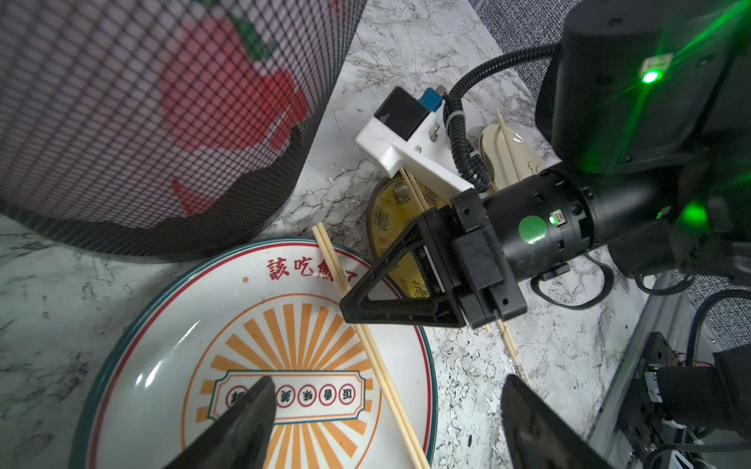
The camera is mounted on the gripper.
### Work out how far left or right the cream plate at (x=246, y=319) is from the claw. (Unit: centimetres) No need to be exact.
9 to the left

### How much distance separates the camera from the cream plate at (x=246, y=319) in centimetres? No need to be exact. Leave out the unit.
17

